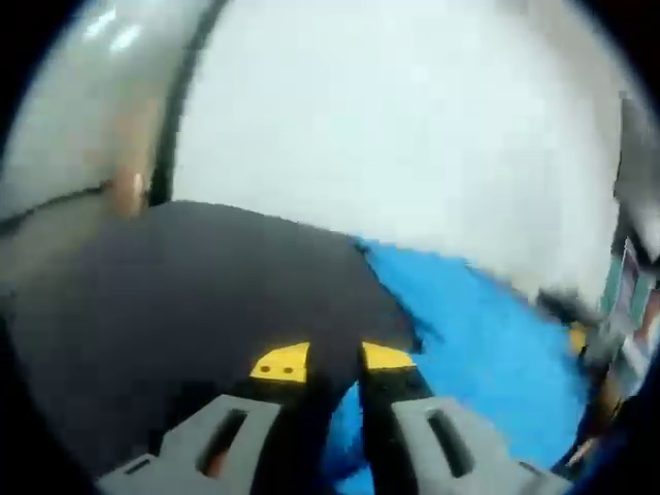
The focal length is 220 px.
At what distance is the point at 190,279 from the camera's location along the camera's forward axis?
0.709 feet

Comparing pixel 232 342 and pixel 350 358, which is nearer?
pixel 232 342

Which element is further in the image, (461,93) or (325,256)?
(461,93)

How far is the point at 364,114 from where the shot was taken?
0.534 meters

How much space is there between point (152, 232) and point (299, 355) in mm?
365

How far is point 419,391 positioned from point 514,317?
19.20 inches

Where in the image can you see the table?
(186, 299)

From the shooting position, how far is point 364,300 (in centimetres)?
29.9

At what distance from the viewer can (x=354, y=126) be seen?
544 mm

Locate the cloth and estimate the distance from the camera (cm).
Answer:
(485, 340), 24.9 cm

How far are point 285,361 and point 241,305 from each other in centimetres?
14.7

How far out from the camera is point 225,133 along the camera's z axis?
0.501 metres

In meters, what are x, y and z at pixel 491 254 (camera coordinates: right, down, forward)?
(0.669, 0.028, 0.759)

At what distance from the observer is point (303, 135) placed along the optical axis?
1.766 ft

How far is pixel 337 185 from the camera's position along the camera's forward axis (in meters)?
0.600

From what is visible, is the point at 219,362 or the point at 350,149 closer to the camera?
the point at 219,362

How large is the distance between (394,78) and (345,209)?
0.446 m

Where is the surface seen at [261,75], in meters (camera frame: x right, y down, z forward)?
(-0.208, -0.487, 0.450)

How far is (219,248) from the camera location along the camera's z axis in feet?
1.049
